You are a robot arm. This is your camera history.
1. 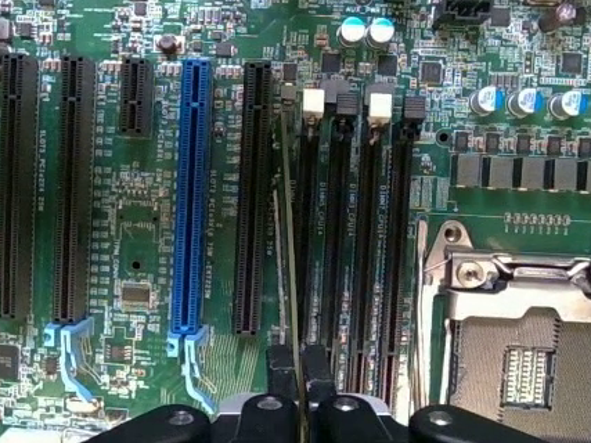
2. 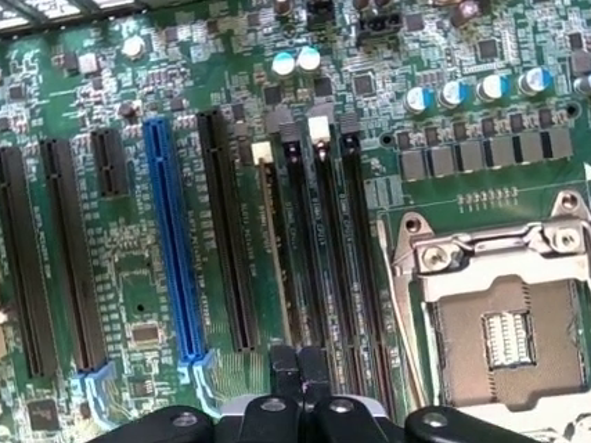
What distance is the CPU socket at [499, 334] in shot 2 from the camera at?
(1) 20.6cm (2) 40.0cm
1

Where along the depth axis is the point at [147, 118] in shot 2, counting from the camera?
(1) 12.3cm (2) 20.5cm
2

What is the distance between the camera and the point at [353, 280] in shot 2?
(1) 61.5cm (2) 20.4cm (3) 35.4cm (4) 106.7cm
2

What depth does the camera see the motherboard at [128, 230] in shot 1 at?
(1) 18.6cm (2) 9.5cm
1

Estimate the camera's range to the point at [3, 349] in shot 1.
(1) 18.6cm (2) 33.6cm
1

